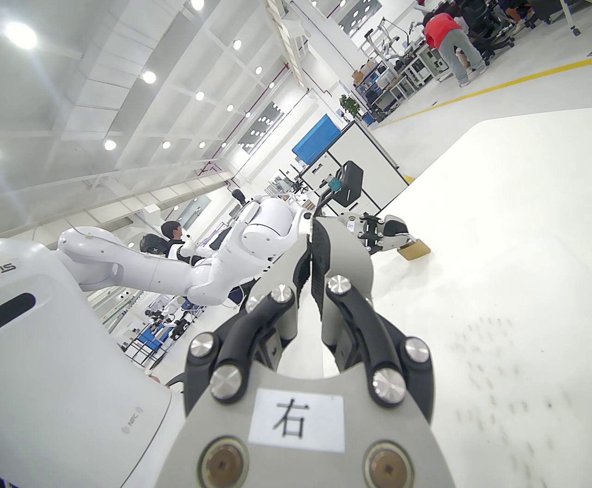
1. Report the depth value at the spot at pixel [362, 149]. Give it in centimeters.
about 222 cm
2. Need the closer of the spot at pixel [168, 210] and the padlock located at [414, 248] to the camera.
the padlock located at [414, 248]
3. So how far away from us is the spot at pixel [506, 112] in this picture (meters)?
about 1.96 m
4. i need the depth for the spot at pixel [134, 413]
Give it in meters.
about 0.30 m
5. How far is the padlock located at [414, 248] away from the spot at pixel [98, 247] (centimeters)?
about 66 cm
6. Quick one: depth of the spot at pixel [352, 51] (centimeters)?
about 503 cm
